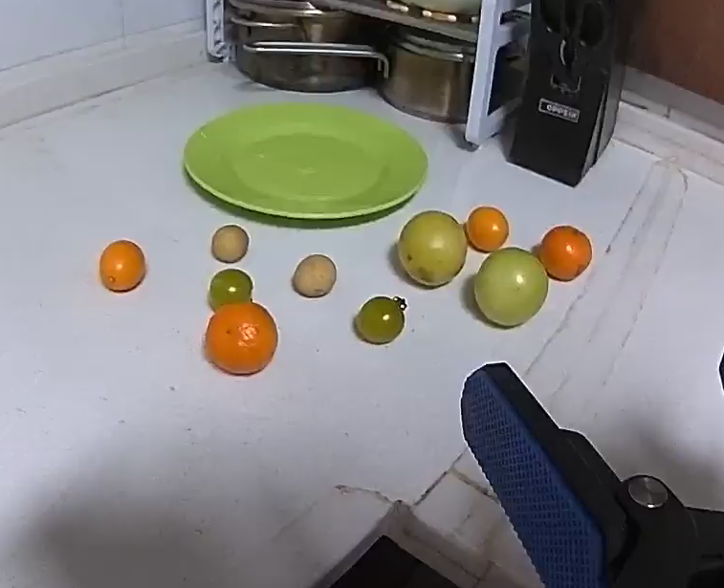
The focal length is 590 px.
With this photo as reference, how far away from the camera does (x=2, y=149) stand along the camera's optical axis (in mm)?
505

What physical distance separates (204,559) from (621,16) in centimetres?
52.8

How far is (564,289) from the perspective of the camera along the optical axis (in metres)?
0.433

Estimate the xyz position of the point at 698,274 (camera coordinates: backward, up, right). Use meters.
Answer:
(-0.467, 0.004, 0.305)

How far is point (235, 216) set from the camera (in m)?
0.457

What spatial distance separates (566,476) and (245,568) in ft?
0.677

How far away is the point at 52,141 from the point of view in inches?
20.79

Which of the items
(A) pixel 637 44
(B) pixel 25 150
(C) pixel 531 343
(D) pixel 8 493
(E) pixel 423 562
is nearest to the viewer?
(D) pixel 8 493

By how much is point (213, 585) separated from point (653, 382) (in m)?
0.295

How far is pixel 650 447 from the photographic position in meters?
0.322

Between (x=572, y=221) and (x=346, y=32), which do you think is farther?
(x=346, y=32)

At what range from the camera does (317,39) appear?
2.084 feet

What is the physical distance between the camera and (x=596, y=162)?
0.611m

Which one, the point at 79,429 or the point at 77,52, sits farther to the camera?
the point at 77,52

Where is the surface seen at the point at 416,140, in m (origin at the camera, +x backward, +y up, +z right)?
(-0.608, 0.159, 0.061)

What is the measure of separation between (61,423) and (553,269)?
0.349m

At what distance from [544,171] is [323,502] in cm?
41.7

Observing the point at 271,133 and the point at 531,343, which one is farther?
the point at 271,133

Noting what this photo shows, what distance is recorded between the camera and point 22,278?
0.367 m

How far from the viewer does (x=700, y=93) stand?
567mm

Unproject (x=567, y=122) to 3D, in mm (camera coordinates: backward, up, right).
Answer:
(-535, 155, 207)

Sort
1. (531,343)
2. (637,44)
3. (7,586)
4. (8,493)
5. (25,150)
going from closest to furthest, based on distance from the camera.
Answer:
(7,586), (8,493), (531,343), (25,150), (637,44)

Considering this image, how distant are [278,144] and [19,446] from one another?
38.2cm
